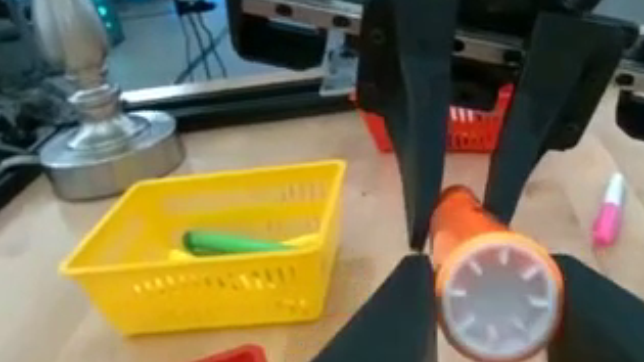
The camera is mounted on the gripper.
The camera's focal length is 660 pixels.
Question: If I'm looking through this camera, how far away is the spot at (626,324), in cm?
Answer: 7.4 centimetres

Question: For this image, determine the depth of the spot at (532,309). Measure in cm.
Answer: 8.7 centimetres

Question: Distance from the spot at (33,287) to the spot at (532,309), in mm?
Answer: 486 millimetres

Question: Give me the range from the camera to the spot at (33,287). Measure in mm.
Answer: 511 millimetres

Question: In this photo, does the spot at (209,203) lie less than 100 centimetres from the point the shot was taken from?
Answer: yes

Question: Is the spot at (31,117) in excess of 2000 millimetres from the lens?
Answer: yes

